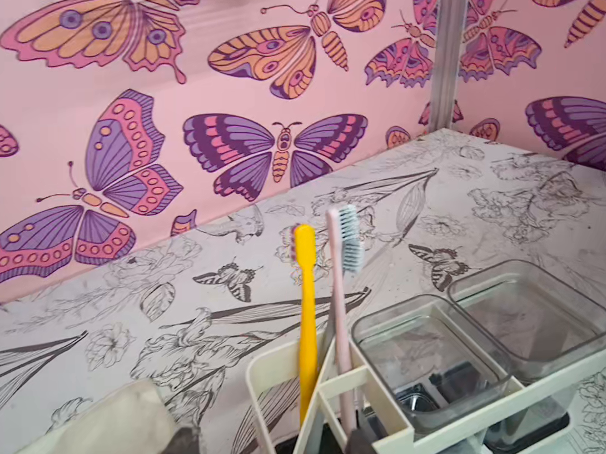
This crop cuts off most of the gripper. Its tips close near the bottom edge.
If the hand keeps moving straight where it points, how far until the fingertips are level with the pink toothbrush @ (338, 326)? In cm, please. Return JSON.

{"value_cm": 12.7}

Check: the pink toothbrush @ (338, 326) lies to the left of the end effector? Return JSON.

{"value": false}

